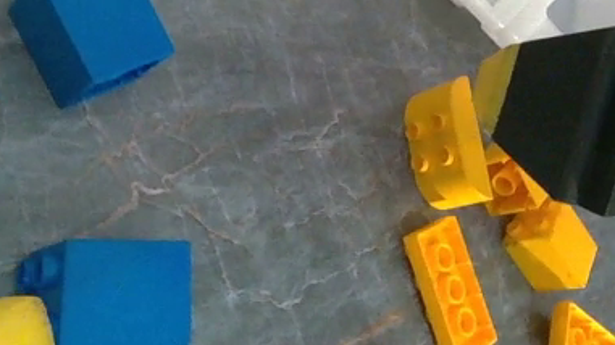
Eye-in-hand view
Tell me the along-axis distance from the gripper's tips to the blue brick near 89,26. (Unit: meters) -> 0.116 m.
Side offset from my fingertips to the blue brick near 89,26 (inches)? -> Left by 3.3 in.
